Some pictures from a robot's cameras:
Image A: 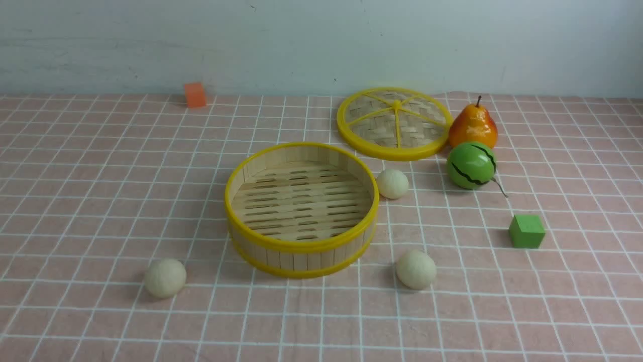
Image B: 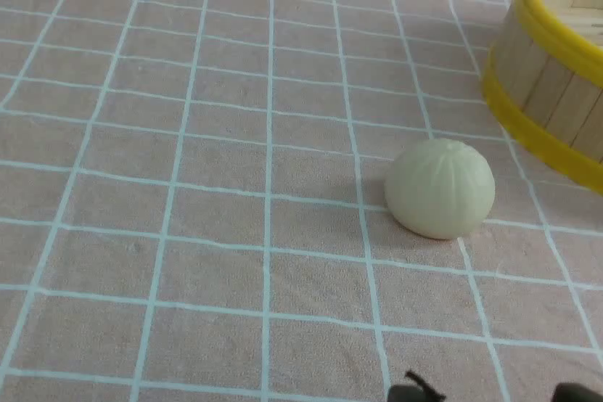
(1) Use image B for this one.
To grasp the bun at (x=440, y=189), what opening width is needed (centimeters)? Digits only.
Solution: 5.1
